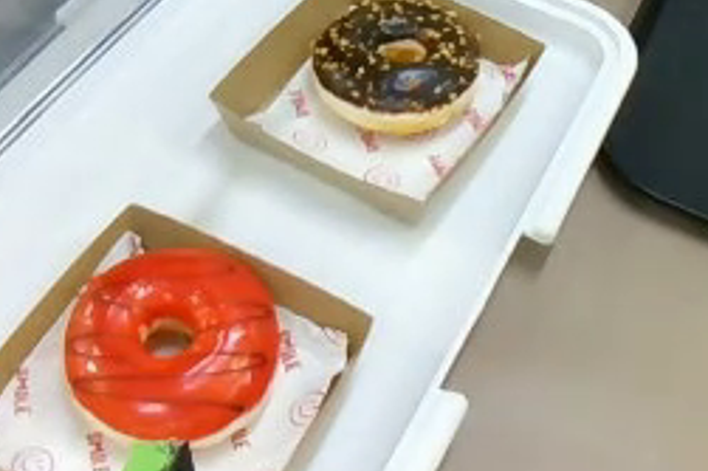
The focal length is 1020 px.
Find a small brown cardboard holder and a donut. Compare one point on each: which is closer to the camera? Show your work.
Small brown cardboard holder: pixel (260, 74), depth ≈ 54.7 cm
Donut: pixel (173, 328), depth ≈ 42.8 cm
Comparison: 42.8 < 54.7
Closer: donut
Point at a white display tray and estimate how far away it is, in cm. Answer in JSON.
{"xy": [131, 136], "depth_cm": 53.3}
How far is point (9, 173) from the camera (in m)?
0.508
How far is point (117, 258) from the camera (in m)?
0.465
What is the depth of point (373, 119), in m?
0.532
